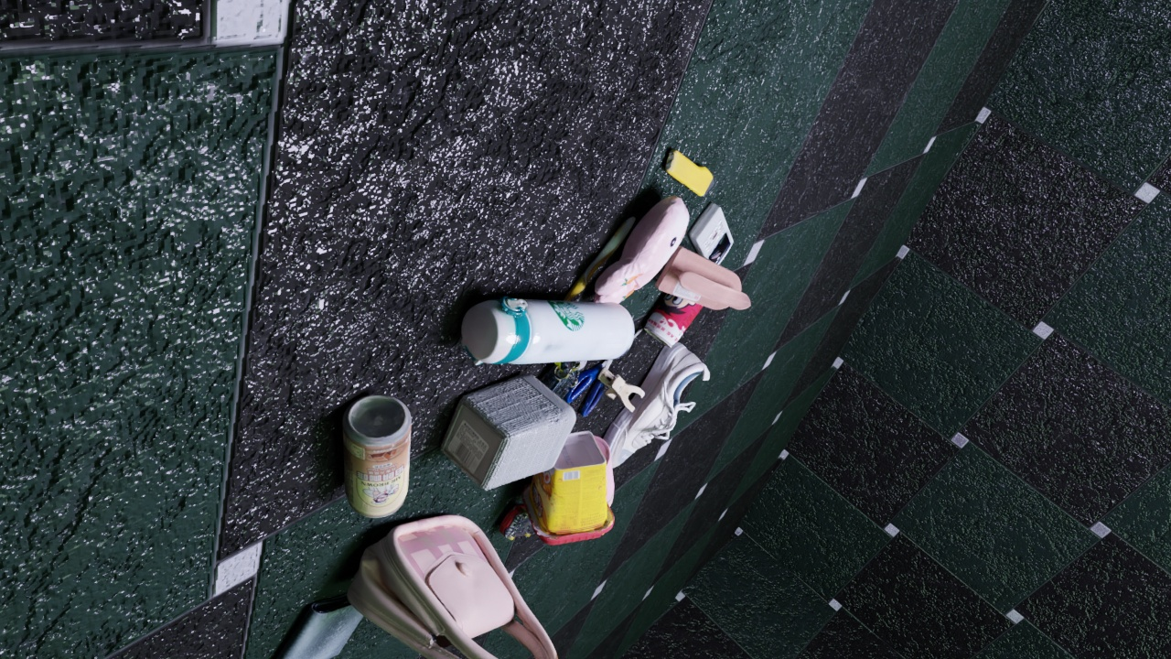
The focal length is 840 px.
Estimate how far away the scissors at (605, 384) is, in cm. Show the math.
Opposite edges: (588, 368), (633, 411)
True size parallel to the image plane ~ 8.7 cm
Size in pixels = sqrt((633 - 588)**2 + (411 - 368)**2) = 62 px
Distance from the camera = focal length * true size / size in pixels = 840 * 8.7 / 62 = 117.9 cm
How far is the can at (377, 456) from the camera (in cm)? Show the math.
Opposite edges: (377, 394), (377, 518)
True size parallel to the image plane ~ 11.2 cm
Size in pixels = 518 - 394 = 124 px
Distance from the camera = focal length * true size / size in pixels = 840 * 11.2 / 124 = 75.9 cm
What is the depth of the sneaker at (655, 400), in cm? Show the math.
Opposite edges: (694, 353), (616, 467)
True size parallel to the image plane ~ 22.6 cm
Size in pixels = sqrt((694 - 616)**2 + (467 - 353)**2) = 138 px
Distance from the camera = focal length * true size / size in pixels = 840 * 22.6 / 138 = 137.6 cm
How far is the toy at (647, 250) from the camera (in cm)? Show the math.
Opposite edges: (680, 197), (604, 303)
True size parallel to the image plane ~ 15.3 cm
Size in pixels = sqrt((680 - 604)**2 + (303 - 197)**2) = 130 px
Distance from the camera = focal length * true size / size in pixels = 840 * 15.3 / 130 = 98.9 cm
